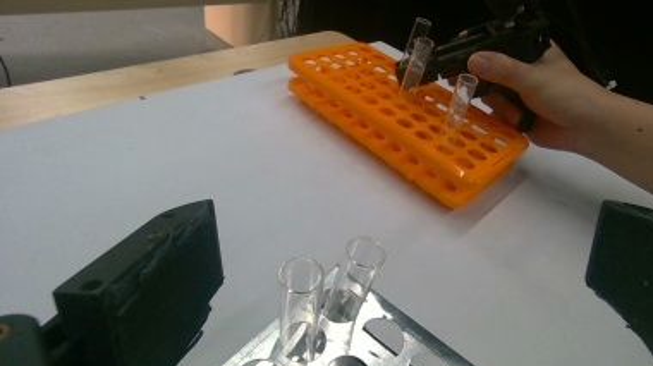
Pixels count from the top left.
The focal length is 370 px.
gripper aperture needed for the test tube @ (301,270), in centimetres?
Roughly 1.5 cm
Could you check which is nearer to the camera, the orange rack @ (344,85) or the test tube @ (301,270)?
The test tube
Work out how far the test tube @ (301,270) is from the orange rack @ (344,85). Use centimetres.
Roughly 28.4 cm
